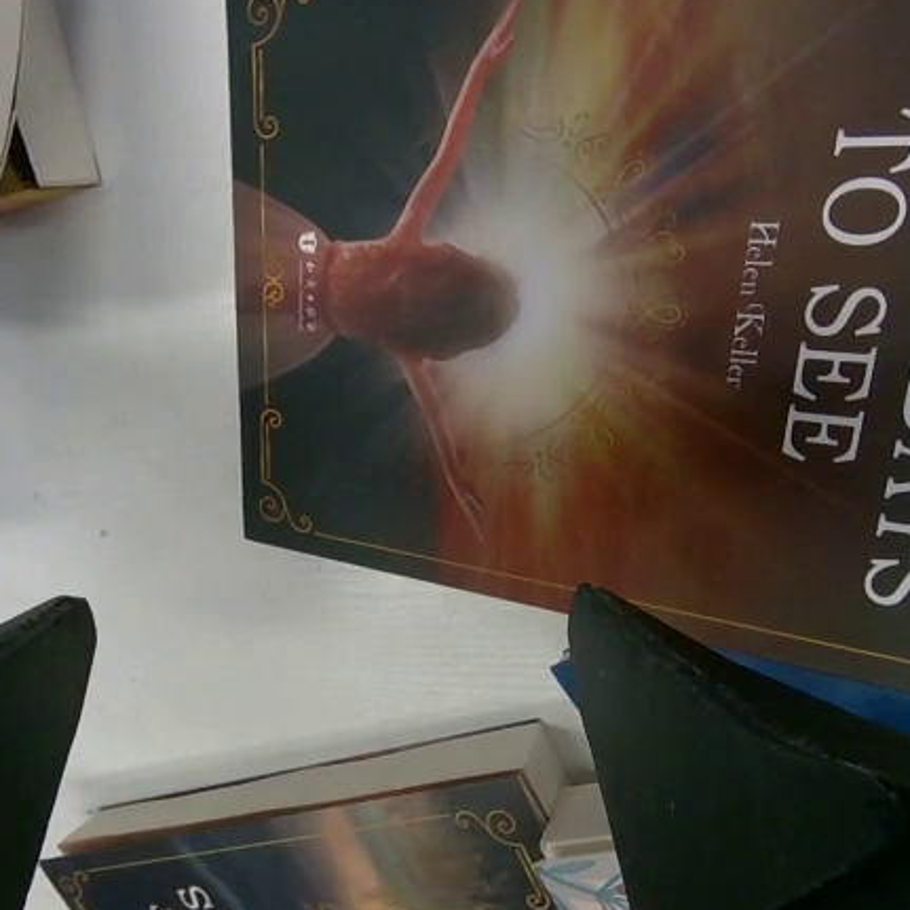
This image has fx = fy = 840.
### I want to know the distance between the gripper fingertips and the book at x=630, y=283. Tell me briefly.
The distance separating the book at x=630, y=283 from the fingertips is 9.1 cm.

